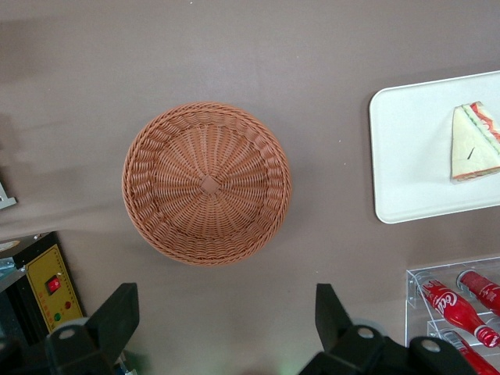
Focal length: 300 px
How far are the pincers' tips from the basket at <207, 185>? 415 mm.
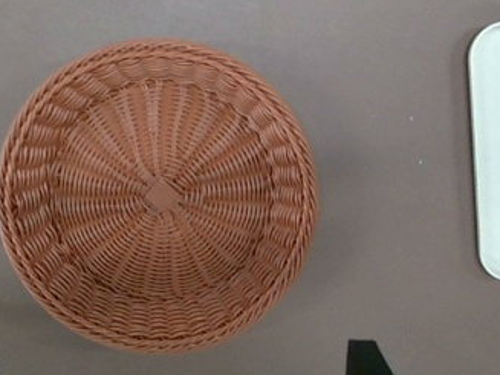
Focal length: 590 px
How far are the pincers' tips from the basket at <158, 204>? 421 mm.
